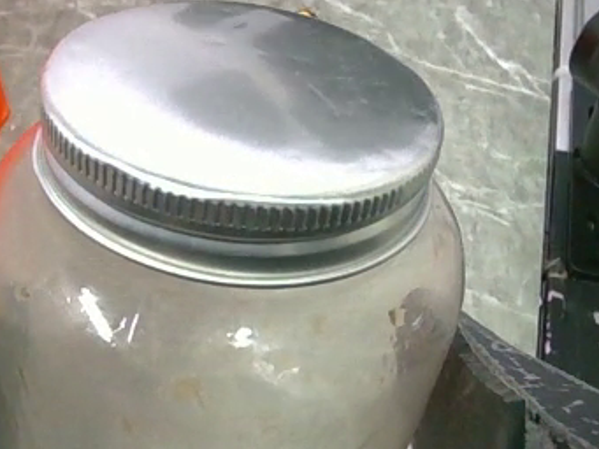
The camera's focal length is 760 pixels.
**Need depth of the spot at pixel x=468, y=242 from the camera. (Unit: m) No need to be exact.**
0.53 metres.

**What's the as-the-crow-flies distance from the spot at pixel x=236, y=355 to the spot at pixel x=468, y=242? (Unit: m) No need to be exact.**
0.46 metres.

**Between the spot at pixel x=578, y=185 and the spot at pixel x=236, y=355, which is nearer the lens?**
The spot at pixel x=236, y=355.

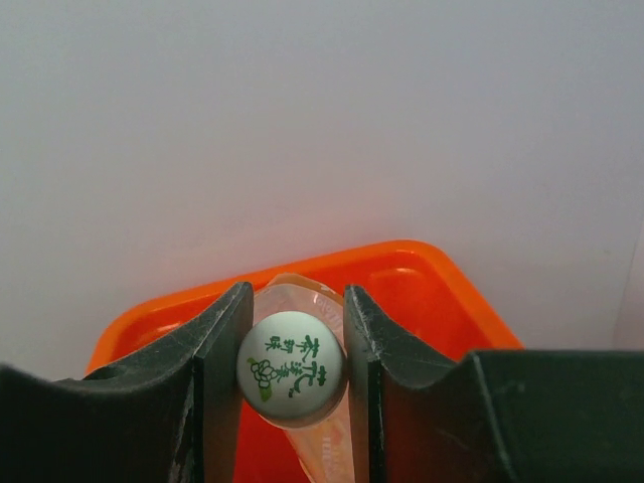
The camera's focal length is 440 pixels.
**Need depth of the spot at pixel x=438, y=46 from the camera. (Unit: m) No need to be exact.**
0.35 metres.

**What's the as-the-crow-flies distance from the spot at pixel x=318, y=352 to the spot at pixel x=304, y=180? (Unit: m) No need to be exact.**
0.29 metres.

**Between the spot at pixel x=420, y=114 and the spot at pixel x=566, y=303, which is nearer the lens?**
The spot at pixel x=420, y=114.

